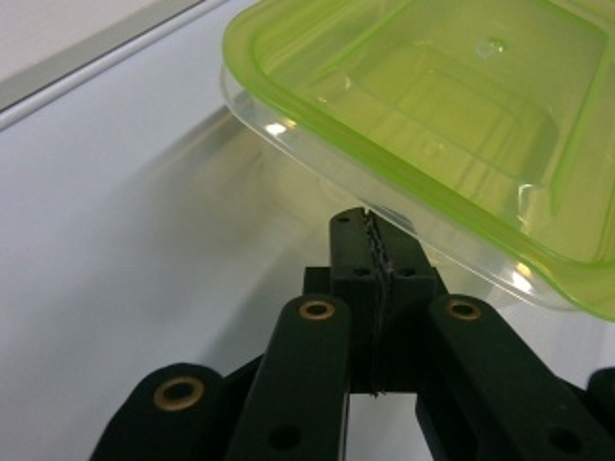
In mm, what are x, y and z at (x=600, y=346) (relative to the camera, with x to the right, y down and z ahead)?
(95, 38, 129)

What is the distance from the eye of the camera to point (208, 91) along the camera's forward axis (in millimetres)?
162

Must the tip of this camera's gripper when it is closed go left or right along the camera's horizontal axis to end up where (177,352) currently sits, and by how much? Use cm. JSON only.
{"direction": "left", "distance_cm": 4.8}

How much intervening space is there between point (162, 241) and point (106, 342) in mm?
32

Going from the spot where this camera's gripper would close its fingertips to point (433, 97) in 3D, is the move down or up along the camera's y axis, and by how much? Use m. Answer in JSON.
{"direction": "up", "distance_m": 0.065}

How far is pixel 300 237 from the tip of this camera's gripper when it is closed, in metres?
0.03

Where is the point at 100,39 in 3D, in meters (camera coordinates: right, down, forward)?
(-0.073, -0.068, 0.151)

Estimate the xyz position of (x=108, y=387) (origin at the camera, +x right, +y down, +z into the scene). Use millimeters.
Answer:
(-48, 38, 103)

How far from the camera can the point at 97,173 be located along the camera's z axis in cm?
13.5

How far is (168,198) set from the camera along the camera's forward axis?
5.27 inches

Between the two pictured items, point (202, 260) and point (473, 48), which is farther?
point (473, 48)

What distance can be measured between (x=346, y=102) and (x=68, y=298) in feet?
0.38

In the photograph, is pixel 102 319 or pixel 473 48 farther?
pixel 473 48

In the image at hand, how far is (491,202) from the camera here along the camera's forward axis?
14.6 centimetres

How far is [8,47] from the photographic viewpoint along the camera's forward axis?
0.456ft

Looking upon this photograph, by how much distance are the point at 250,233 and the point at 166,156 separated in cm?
4.1

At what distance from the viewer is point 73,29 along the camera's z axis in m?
0.15

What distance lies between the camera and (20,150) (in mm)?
135

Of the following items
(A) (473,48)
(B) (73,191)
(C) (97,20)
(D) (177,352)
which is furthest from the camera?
(A) (473,48)

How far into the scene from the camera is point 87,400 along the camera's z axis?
0.10 m

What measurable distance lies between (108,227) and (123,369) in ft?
0.14

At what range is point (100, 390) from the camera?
10.2 cm

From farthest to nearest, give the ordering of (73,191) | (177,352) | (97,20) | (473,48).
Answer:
(473,48) → (97,20) → (73,191) → (177,352)

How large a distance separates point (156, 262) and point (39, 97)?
73mm

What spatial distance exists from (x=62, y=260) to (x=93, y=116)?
0.06 metres

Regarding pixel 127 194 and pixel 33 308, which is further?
pixel 127 194

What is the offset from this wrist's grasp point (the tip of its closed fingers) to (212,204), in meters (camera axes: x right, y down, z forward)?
(-0.045, -0.016, 0.022)
